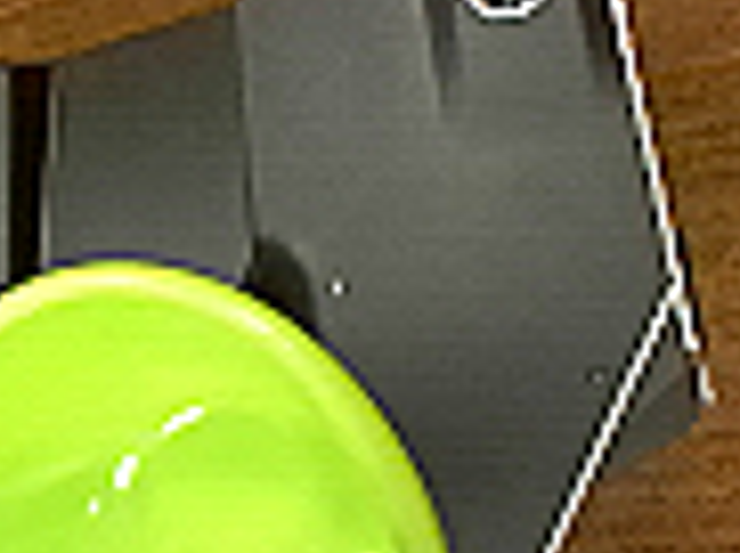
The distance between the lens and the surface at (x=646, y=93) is 456 millimeters.
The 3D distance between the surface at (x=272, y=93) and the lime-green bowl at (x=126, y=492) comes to 348 millimeters.
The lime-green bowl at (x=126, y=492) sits 164 millimeters from the camera.
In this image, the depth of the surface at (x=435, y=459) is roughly 399 millimeters.
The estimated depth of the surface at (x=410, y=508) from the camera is 117 millimeters.
